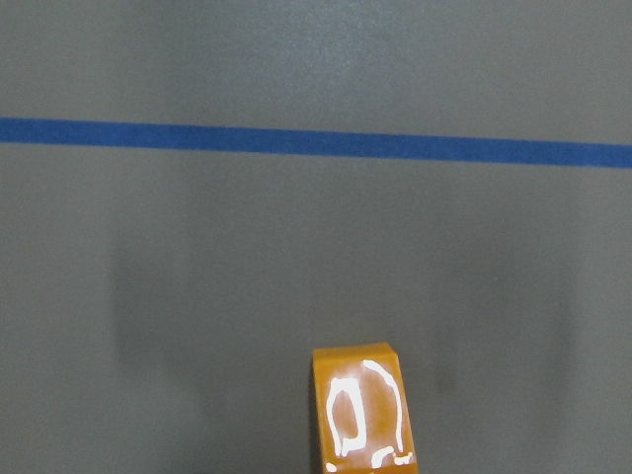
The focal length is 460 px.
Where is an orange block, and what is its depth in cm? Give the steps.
Location: (365, 434)
Endpoints: (318, 415), (407, 407)
Apparent span = √((407 - 318)² + (415 - 407)²) = 89 px
Physical span ≈ 3.0 cm
Distance = focal length · physical span / apparent span = 460 · 3.0 / 89 = 15.5 cm
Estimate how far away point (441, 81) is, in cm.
18.6
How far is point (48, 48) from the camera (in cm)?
17.9
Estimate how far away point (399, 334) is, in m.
0.18
